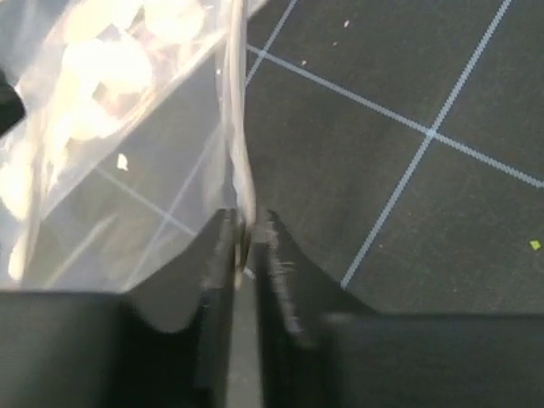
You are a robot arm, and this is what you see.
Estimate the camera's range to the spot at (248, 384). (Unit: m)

Somewhere near 0.267 m.

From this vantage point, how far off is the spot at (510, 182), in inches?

The spot at (510, 182) sits about 9.5 in away.

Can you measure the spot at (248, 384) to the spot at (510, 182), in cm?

Estimated: 16.0 cm.

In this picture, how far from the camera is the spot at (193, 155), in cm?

The depth is 30.2 cm.

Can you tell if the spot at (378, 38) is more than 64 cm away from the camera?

no

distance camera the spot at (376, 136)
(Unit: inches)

Looks like 10.4 in.

